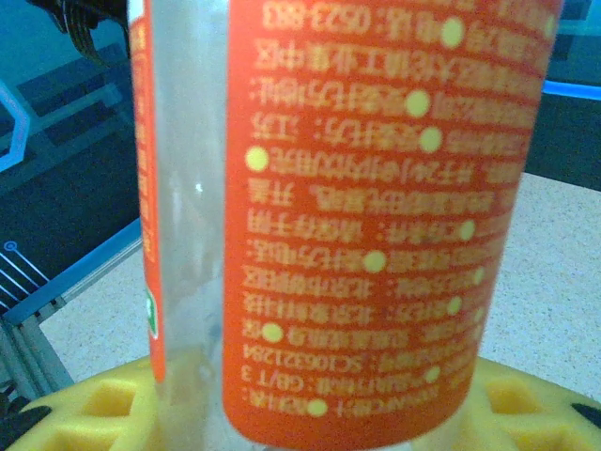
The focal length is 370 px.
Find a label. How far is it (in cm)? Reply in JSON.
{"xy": [380, 119], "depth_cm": 4.8}
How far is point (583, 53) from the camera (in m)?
0.479
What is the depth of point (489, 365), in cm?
7.7
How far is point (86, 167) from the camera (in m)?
0.656
